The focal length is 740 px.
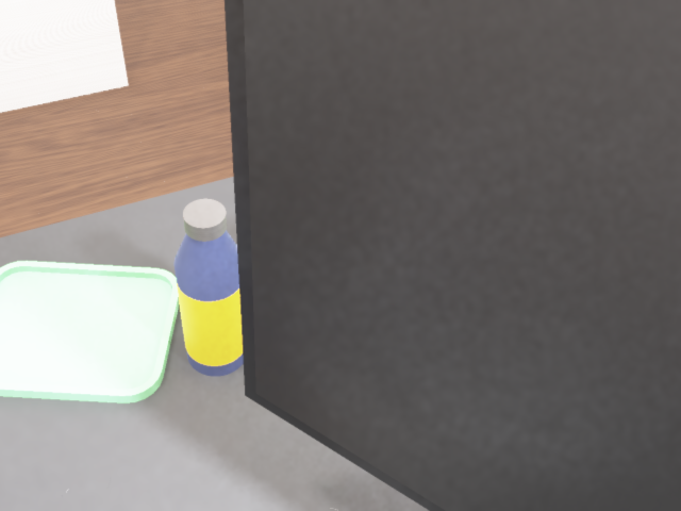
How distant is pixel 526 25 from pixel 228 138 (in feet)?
5.56

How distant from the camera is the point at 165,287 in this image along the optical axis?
2.216 ft

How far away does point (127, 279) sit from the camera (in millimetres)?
680

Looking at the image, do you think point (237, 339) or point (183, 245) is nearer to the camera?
point (183, 245)

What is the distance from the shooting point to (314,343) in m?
0.36

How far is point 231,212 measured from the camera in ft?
2.48

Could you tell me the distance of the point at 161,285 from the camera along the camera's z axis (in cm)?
67.7

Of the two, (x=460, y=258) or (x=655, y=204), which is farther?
(x=460, y=258)

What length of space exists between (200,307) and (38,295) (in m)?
0.20

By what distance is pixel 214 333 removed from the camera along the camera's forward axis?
0.57 metres

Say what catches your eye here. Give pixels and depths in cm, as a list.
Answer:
- bottle (209, 290): 53.8 cm
- tray (69, 332): 63.4 cm

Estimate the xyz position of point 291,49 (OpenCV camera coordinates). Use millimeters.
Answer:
(-17, -71, 257)

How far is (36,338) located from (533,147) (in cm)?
52.2

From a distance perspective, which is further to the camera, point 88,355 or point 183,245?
point 88,355

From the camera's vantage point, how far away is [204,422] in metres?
0.59

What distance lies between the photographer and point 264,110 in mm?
283

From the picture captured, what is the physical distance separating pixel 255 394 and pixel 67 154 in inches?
59.15

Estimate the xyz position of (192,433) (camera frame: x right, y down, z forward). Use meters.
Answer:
(-0.116, 0.140, 0.579)
